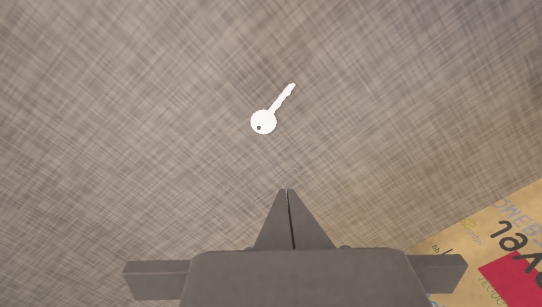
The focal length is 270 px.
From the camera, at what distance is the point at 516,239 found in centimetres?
33.0

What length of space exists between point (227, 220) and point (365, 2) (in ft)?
0.747

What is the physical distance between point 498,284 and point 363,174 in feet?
0.750

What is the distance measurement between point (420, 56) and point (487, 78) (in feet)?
0.205

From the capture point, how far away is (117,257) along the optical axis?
0.300m

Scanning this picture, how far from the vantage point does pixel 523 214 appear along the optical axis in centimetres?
34.2

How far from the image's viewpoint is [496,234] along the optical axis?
1.140 feet

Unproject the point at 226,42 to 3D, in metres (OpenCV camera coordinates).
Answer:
(-0.033, -0.081, 0.196)

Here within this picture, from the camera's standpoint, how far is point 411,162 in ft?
0.823

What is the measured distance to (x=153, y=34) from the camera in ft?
0.629

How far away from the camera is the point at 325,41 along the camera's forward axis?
0.649 feet

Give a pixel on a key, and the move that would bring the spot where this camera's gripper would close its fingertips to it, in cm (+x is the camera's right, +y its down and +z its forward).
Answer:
(268, 114), offset (-1.0, -5.4, 6.8)

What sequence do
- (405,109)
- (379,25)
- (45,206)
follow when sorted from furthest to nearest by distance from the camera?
(45,206), (405,109), (379,25)

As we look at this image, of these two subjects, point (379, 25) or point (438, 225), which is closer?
point (379, 25)

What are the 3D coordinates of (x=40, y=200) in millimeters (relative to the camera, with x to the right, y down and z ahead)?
(-224, 46, 259)

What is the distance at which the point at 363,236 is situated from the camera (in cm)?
29.6

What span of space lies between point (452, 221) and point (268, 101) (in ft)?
0.790
